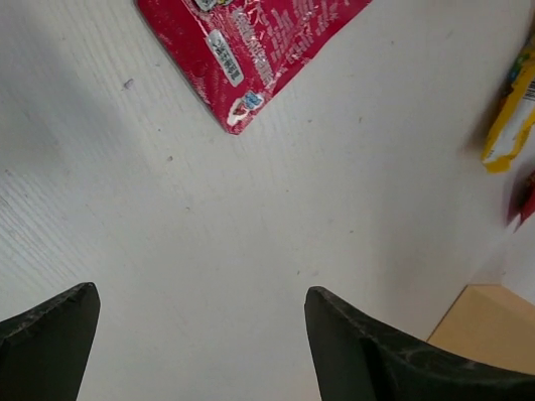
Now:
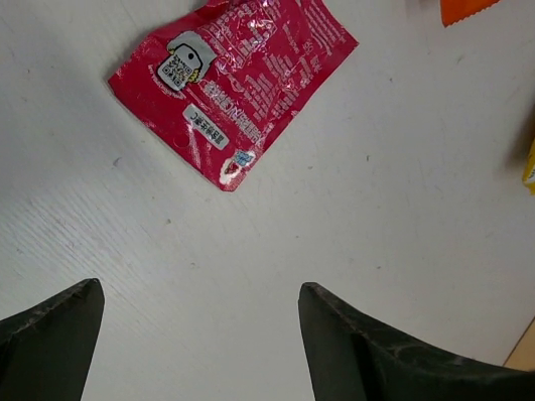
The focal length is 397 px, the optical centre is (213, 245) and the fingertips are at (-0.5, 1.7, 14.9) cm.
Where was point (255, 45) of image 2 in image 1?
out of view
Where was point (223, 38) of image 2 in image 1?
out of view
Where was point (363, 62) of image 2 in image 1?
[372, 20]
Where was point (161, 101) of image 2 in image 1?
[186, 20]
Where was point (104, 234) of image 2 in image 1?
[103, 165]
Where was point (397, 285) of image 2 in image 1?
[364, 251]
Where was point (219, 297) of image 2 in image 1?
[207, 246]
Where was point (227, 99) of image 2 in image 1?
[250, 30]
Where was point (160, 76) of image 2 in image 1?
out of view
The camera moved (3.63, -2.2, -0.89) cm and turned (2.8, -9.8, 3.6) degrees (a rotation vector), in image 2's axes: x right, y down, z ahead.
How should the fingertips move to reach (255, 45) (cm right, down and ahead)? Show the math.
Same point in image 1: out of view, so can't triangulate
Estimated depth: about 18.6 cm
Right of the camera = (x - centre x) * depth / focal length = (255 - 213) * 18.6 / 397 = 2.0 cm
Down from the camera = (y - centre y) * depth / focal length = (45 - 245) * 18.6 / 397 = -9.4 cm
From the fingertips = (right, down, depth) - fingertips = (2.0, -9.4, 18.6) - (-0.5, 1.7, 14.9) = (2.5, -11.1, 3.7) cm
Would the fingertips close on that exact spot? no
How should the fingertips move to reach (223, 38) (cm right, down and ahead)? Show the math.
Same point in image 1: out of view, so can't triangulate
Estimated depth: about 17.8 cm
Right of the camera = (x - centre x) * depth / focal length = (223 - 213) * 17.8 / 397 = 0.4 cm
Down from the camera = (y - centre y) * depth / focal length = (38 - 245) * 17.8 / 397 = -9.3 cm
From the fingertips = (right, down, depth) - fingertips = (0.4, -9.3, 17.8) - (-0.5, 1.7, 14.9) = (0.9, -11.0, 2.9) cm
Would the fingertips close on that exact spot? no
